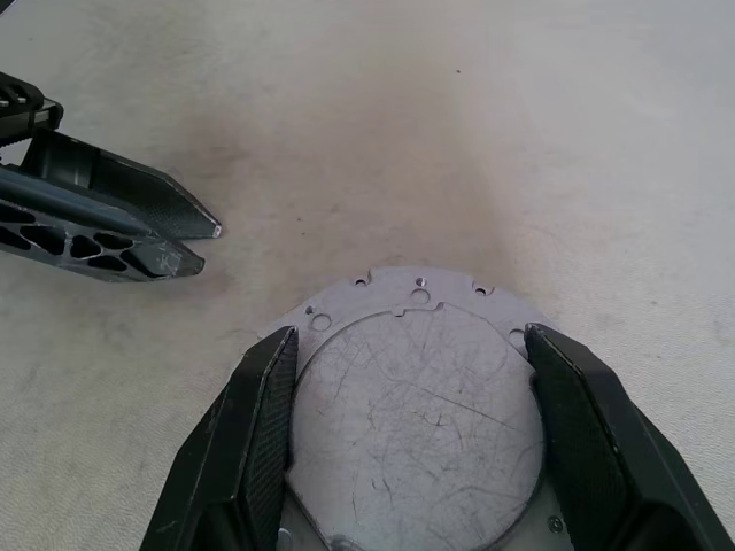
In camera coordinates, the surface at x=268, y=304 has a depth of 15 centimetres.
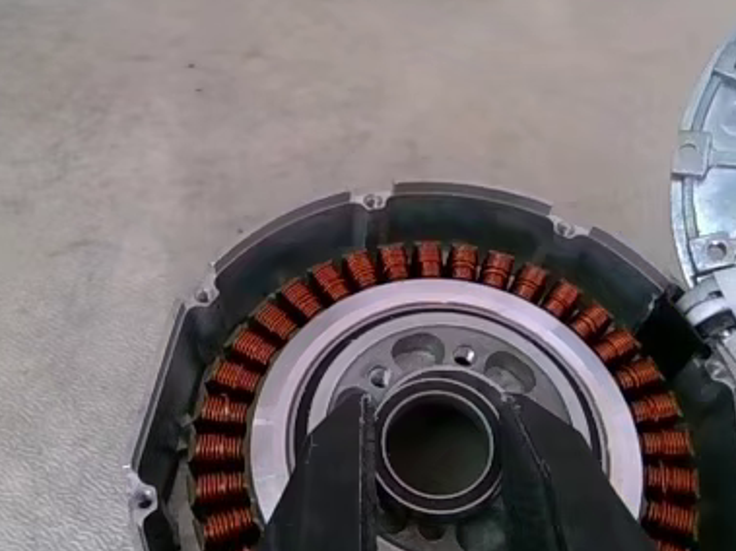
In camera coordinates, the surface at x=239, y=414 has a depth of 12 centimetres.
